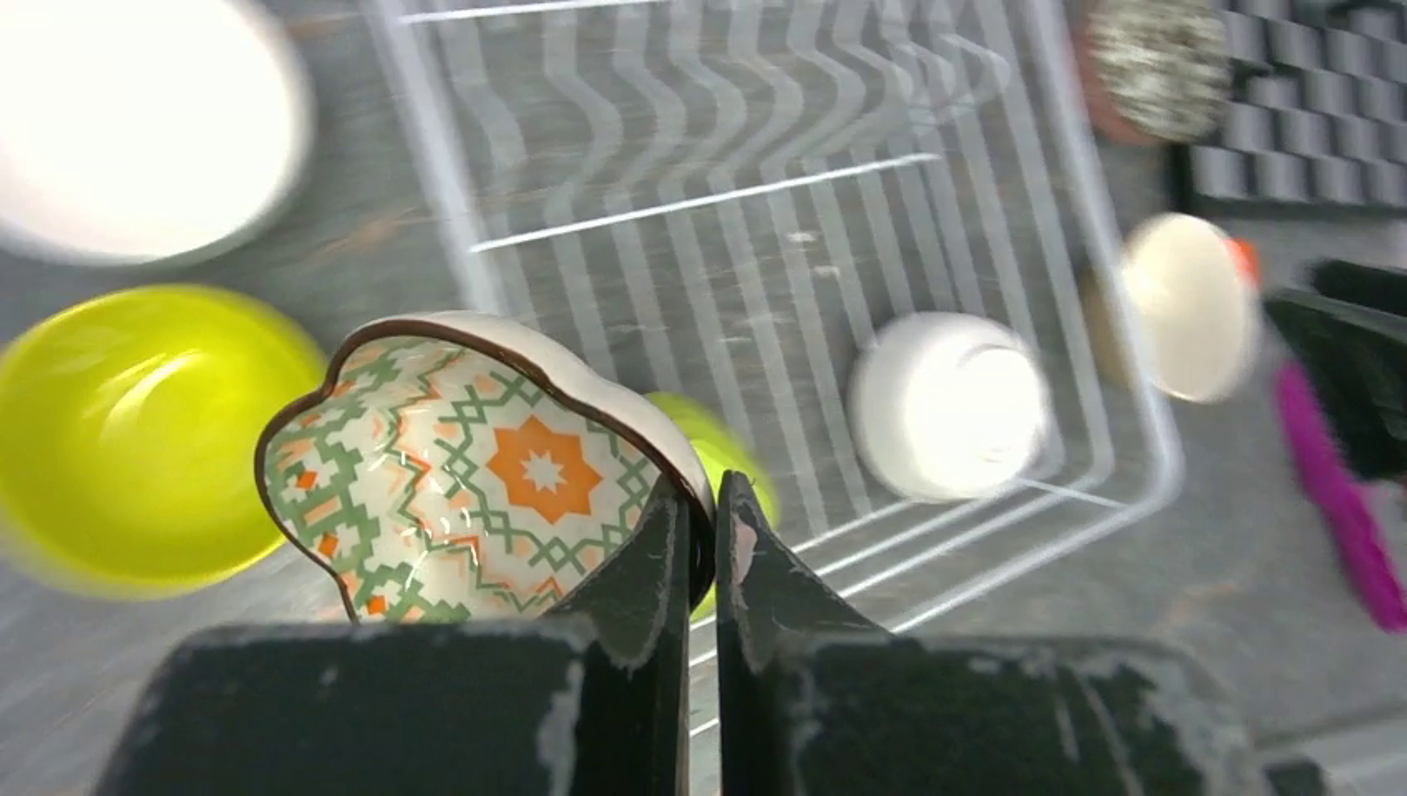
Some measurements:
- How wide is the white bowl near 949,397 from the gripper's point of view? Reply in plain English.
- Approximately 10.3 centimeters.
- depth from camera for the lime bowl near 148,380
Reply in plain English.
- That's 29.6 centimeters.
